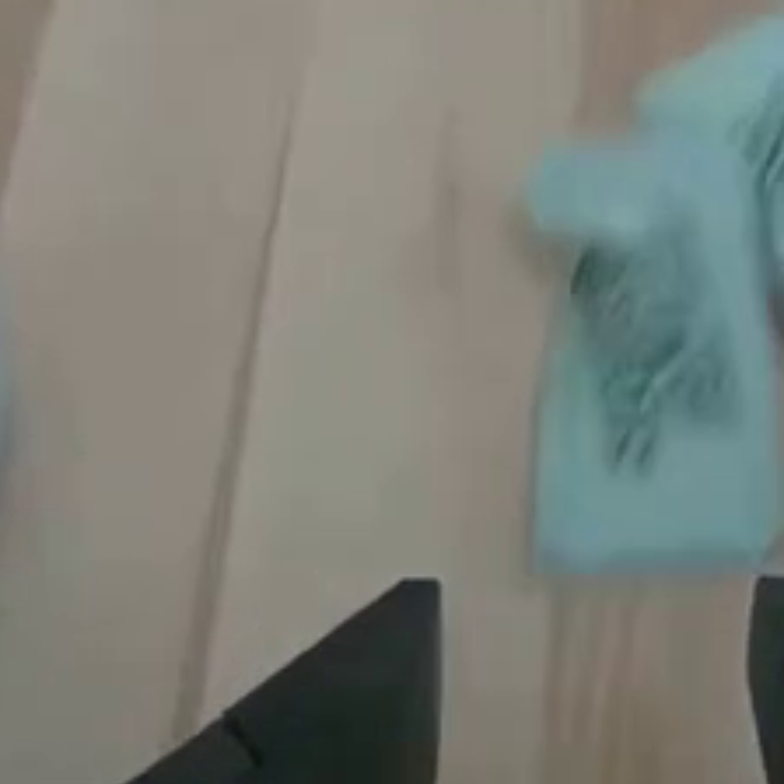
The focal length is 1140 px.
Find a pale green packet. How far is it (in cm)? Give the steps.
Pixel: (663, 467)
Endpoints: (655, 137), (664, 568)
Apparent span = √((664 - 655)² + (568 - 137)²) = 431 px
True span ≈ 6.6 cm
Depth = focal length × true span / apparent span = 1140 × 6.6 / 431 = 17.5 cm
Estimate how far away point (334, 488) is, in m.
0.16
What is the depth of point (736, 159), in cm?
17.3
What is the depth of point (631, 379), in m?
0.17
